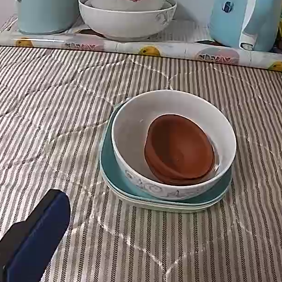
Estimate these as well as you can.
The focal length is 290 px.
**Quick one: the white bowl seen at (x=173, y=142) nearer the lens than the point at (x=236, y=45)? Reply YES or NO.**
YES

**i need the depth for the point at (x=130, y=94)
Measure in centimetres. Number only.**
42.7

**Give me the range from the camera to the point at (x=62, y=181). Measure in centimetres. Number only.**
31.9

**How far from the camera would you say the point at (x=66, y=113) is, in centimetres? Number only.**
39.5

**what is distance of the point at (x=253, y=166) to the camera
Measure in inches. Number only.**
13.6

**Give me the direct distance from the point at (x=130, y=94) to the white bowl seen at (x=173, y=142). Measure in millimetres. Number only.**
161

